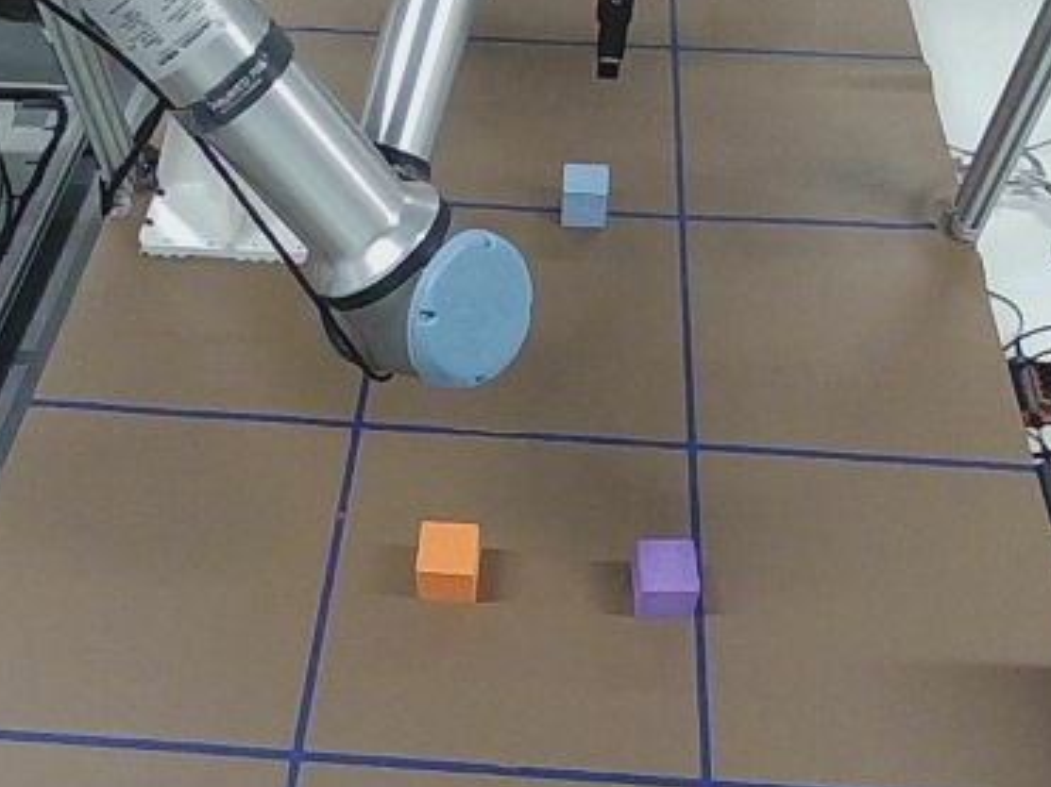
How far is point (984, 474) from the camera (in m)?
1.209
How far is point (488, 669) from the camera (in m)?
1.066
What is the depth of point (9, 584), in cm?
112.2
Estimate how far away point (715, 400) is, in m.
1.270
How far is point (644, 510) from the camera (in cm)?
118.3
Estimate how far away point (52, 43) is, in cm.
127.9
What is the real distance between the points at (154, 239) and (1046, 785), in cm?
122.9
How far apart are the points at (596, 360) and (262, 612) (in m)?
0.510
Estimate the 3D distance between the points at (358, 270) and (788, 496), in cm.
64.6
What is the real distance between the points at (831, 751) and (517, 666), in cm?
31.9
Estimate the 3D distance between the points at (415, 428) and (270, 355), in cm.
21.7
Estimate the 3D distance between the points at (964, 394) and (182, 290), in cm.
99.8
